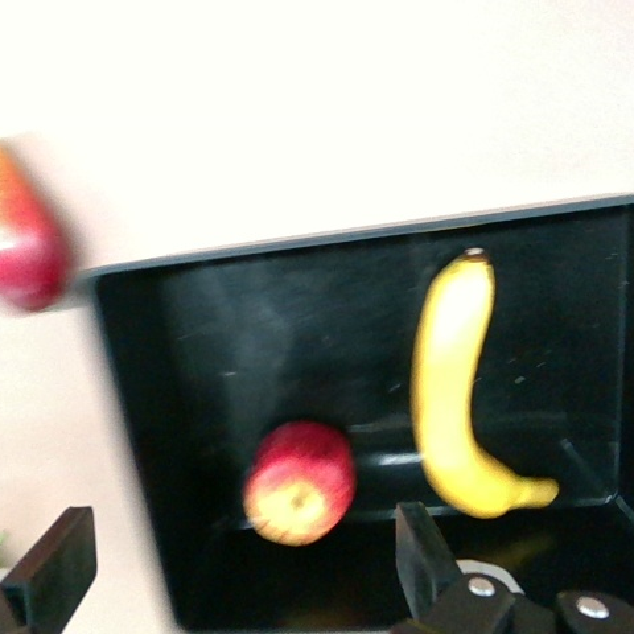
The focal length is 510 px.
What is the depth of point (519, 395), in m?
0.358
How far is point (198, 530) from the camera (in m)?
0.377
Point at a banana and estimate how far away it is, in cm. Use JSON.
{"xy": [469, 478], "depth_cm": 34.6}
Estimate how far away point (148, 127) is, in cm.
33.0
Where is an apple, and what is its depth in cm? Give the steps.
Location: (299, 492)
Opposite edges: (253, 465), (350, 502)
Size in pixels = √((350 − 253)² + (502 − 465)²) = 104 px
Physical size ≈ 6.8 cm
Depth = focal length × physical size / size in pixels = 510 × 6.8 / 104 = 33.3 cm
